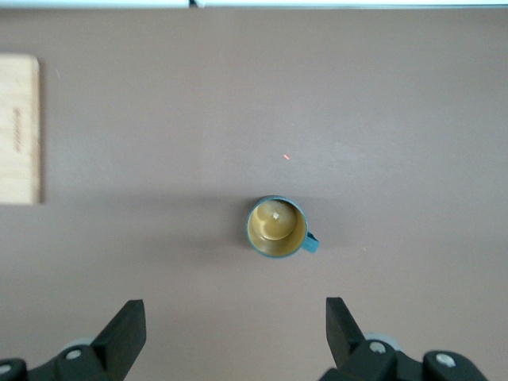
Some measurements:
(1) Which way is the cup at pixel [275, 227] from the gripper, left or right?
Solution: right
